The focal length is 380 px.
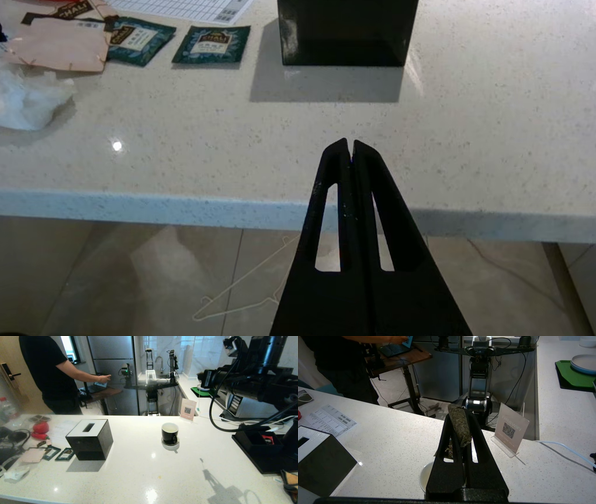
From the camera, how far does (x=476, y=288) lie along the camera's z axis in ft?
3.684

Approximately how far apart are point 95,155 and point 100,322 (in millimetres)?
1029

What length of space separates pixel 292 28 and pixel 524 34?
0.287 meters

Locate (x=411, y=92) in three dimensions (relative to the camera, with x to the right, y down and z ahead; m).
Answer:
(0.114, -0.075, 0.372)

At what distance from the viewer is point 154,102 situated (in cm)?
36.2

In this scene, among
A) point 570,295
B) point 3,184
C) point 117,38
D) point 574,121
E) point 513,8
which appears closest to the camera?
point 3,184

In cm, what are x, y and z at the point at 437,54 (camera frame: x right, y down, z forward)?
(15.7, -12.8, 41.7)

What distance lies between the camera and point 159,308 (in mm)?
1155

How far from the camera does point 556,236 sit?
0.287 meters

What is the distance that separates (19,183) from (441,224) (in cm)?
32.7

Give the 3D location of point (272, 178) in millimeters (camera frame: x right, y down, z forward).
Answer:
(-19, 8, 297)

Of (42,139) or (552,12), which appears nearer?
(42,139)

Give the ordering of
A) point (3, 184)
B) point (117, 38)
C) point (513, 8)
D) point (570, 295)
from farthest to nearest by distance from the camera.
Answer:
point (570, 295) → point (513, 8) → point (117, 38) → point (3, 184)

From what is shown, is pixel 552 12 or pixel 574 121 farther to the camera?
pixel 552 12

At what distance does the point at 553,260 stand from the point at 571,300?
13.3 cm

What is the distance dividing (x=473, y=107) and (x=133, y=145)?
310 mm

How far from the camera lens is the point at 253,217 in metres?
0.294

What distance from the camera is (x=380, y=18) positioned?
1.181ft

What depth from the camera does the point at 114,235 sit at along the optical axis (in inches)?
51.90

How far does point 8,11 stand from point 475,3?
60.1 cm

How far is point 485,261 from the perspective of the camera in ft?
3.858

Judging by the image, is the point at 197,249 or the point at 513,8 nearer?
the point at 513,8

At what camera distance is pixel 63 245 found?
1.163 m
